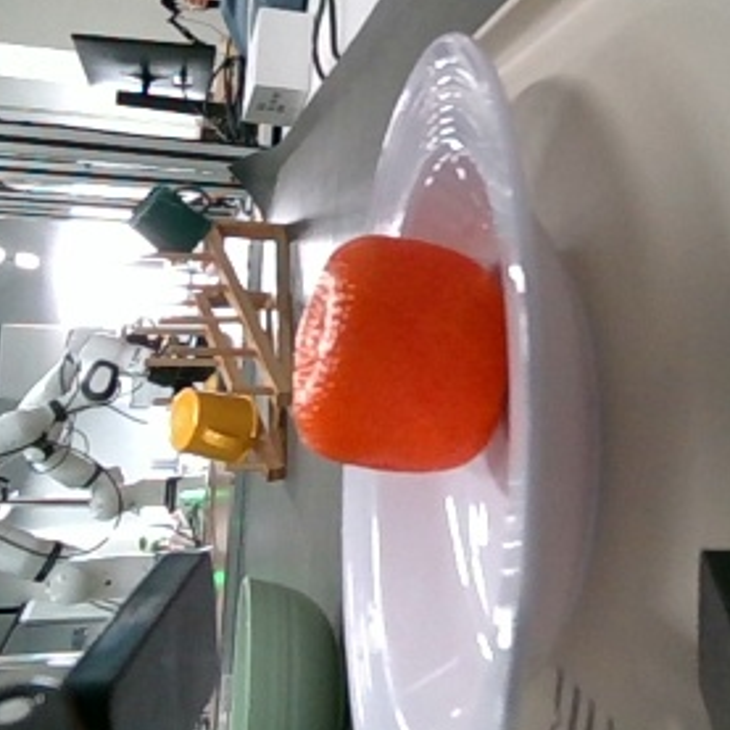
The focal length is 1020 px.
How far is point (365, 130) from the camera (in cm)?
66.7
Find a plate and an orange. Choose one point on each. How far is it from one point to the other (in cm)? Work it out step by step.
Plate: pixel (449, 660), depth ≈ 30.3 cm
Orange: pixel (399, 354), depth ≈ 27.2 cm
Gap across the image ≈ 9.6 cm
Depth gap = 30.3 − 27.2 = 3.1 cm
Straight-line distance = √(gap across the image² + depth gap²) = √(9.6² + 3.1²) = 10.1 cm
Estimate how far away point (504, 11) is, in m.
0.31
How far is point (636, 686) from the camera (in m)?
0.21
